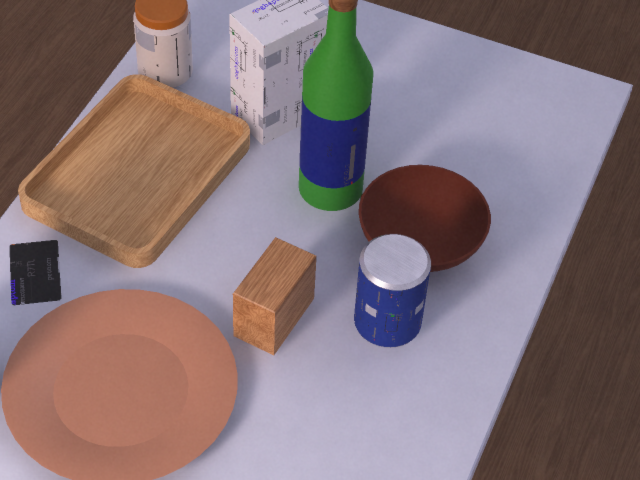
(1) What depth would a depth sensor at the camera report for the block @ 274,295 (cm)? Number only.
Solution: 146
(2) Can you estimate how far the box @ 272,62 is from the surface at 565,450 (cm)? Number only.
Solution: 89
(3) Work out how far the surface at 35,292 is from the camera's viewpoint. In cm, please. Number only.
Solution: 155
